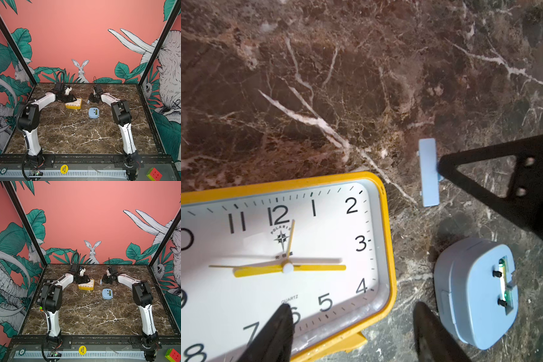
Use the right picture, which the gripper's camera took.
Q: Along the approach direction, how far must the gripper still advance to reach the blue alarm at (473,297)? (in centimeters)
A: 7.9
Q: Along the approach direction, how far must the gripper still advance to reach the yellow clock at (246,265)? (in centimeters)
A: 3.0
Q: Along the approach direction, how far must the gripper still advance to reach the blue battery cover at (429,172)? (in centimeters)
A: 11.9
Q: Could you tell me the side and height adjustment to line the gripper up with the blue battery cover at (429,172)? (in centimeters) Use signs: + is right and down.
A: 7.0, -1.3
